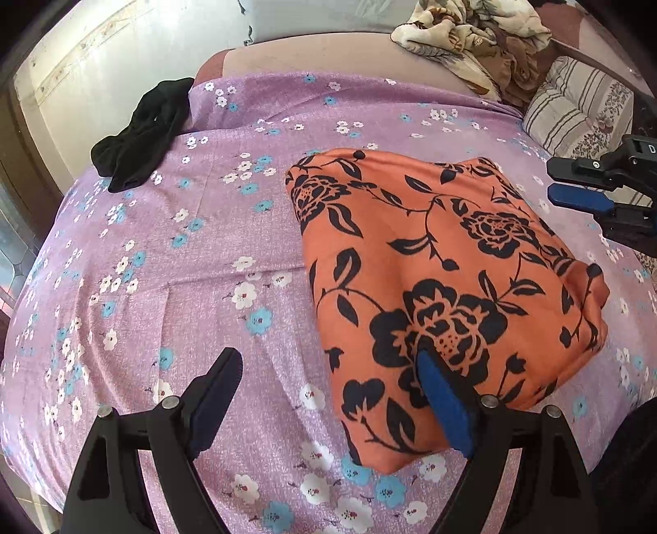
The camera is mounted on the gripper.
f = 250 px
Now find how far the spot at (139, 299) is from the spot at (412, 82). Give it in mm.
approx. 610 millimetres
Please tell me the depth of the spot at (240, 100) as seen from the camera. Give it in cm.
approx. 40.4 centimetres
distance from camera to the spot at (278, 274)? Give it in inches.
approx. 8.4 inches
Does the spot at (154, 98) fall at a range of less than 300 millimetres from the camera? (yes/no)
no
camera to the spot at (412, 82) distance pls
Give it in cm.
approx. 39.0 centimetres
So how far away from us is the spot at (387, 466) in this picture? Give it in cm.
approx. 8.5 centimetres
